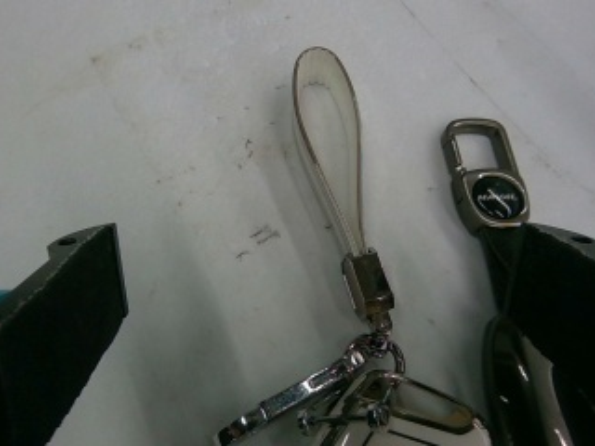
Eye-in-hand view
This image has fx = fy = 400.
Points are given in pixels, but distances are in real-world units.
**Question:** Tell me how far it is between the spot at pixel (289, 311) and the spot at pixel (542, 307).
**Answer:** 6.3 cm

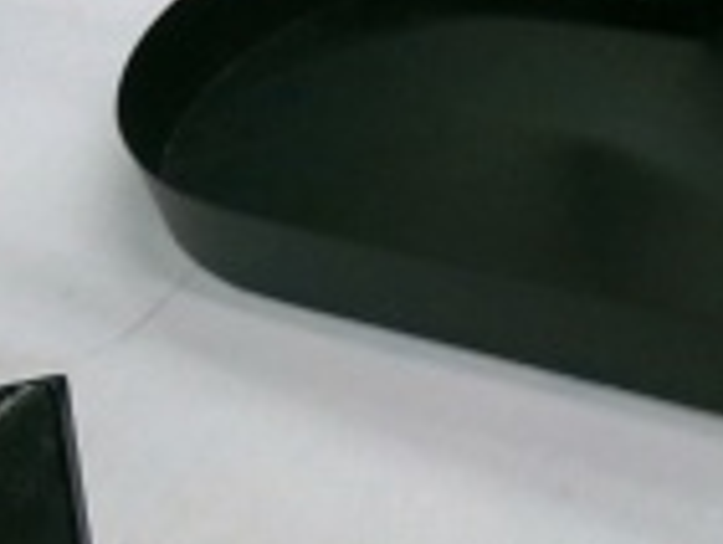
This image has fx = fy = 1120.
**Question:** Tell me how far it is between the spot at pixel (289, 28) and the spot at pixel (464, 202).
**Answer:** 11.3 cm

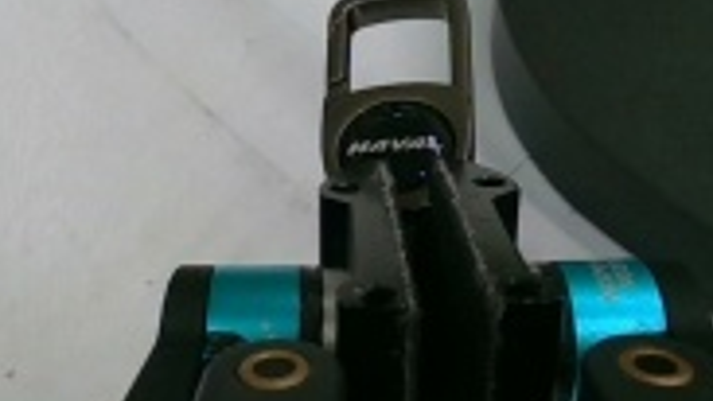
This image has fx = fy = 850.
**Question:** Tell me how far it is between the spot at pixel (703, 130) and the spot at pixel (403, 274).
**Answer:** 15.4 cm

